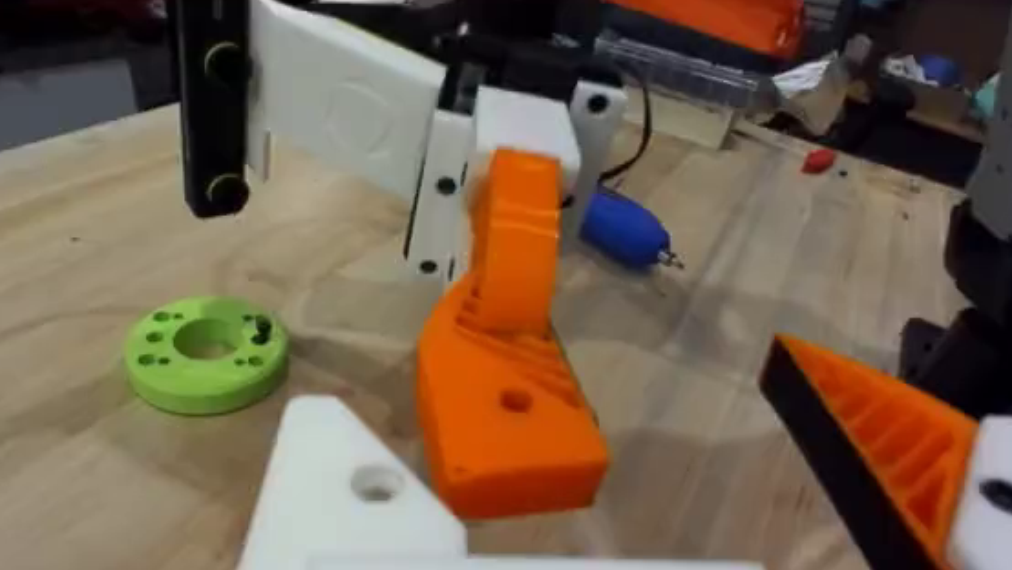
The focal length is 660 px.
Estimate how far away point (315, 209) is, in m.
0.555
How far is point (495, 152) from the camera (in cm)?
19.9
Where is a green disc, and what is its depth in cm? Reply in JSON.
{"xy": [209, 344], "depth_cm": 40.0}
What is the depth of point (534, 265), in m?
0.180
